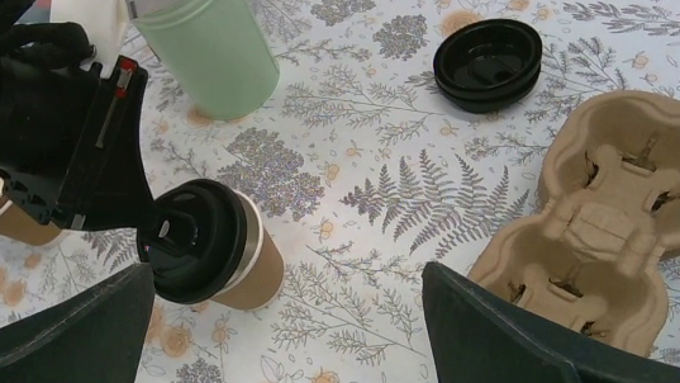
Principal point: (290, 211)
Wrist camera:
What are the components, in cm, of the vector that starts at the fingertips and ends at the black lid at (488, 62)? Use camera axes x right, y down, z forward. (18.0, -15.3, 29.7)
